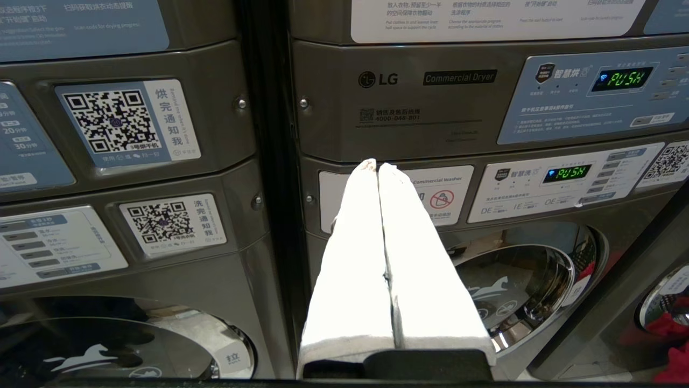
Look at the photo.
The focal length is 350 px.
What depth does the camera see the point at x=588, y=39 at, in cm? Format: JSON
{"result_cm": 35.2}
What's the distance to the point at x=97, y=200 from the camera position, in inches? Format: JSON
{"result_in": 14.4}
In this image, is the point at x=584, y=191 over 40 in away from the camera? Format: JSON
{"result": false}
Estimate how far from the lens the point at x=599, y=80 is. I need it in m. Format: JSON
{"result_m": 0.387}
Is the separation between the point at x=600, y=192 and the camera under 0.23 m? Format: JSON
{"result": false}
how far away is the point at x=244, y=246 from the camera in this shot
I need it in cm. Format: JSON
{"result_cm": 48.1}
